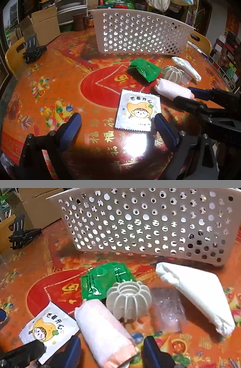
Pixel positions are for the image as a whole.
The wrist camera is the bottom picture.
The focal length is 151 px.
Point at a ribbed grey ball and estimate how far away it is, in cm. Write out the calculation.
Position in the image: (128, 300)
Edges: (106, 304), (151, 297)
Span in the image = sqrt((151 - 106)^2 + (304 - 297)^2) = 46 px
True span: about 4.3 cm
Distance from the camera = focal length * true span / span in the image = 151 * 4.3 / 46 = 14.1 cm
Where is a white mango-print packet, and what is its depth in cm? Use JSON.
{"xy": [49, 328], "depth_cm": 15.3}
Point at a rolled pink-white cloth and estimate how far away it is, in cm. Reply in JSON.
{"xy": [105, 335], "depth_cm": 11.7}
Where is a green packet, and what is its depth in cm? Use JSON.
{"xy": [105, 280], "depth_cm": 18.6}
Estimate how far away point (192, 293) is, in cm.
12.6
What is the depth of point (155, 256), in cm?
22.6
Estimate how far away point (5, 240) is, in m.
0.531
